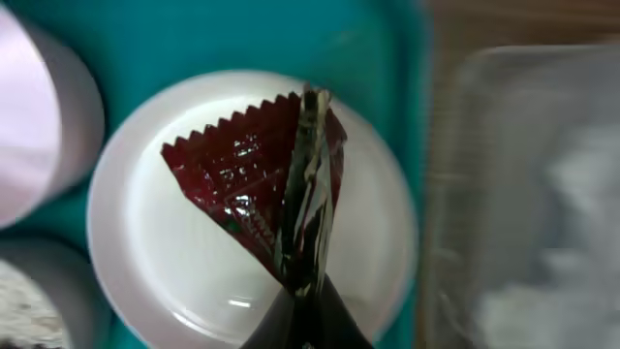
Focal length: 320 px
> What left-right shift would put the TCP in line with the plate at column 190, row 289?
Left 7.6 centimetres
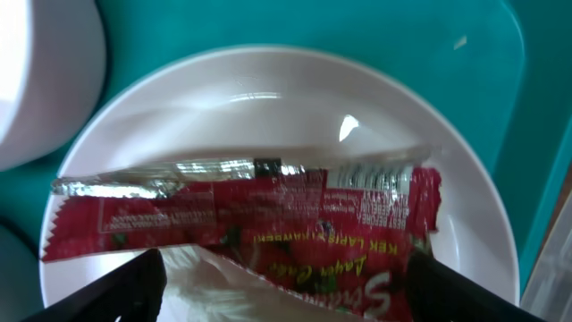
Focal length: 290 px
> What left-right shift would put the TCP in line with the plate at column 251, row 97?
Left 1.3 centimetres
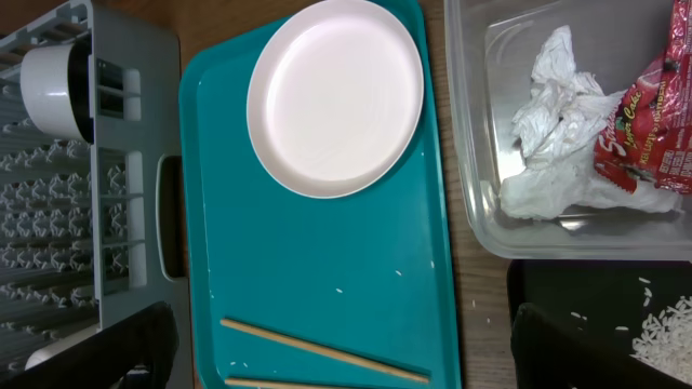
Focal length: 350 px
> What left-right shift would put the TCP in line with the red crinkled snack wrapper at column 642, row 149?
Right 17.0 centimetres
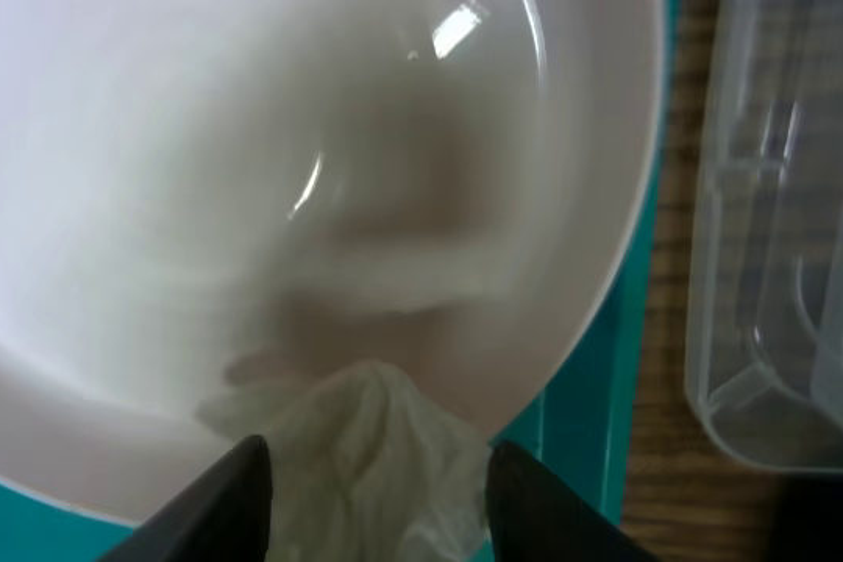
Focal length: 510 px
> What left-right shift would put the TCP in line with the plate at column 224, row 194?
Left 3.6 centimetres
